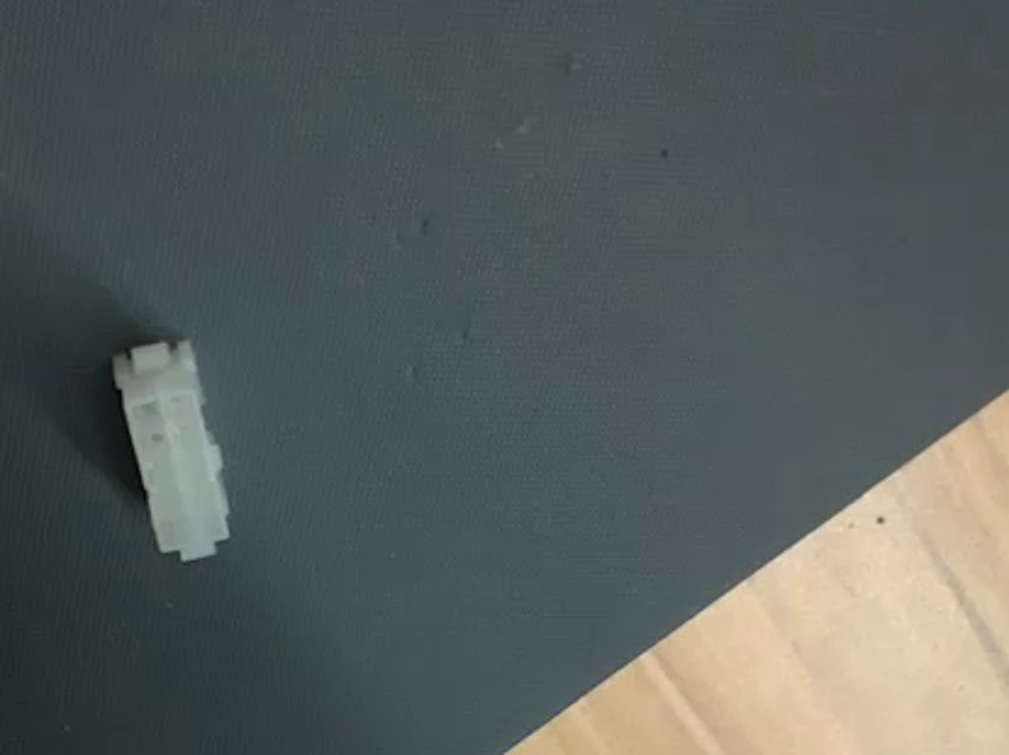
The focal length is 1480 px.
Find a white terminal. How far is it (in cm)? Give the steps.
Position in the image: (154, 373)
Opposite edges: (149, 344), (203, 557)
Size in pixels = √((203 − 149)² + (557 − 344)²) = 220 px
Actual size ≈ 3.0 cm
Depth = focal length × actual size / size in pixels = 1480 × 3.0 / 220 = 20.2 cm
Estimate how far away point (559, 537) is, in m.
0.235
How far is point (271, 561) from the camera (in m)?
0.229
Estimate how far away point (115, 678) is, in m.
0.233
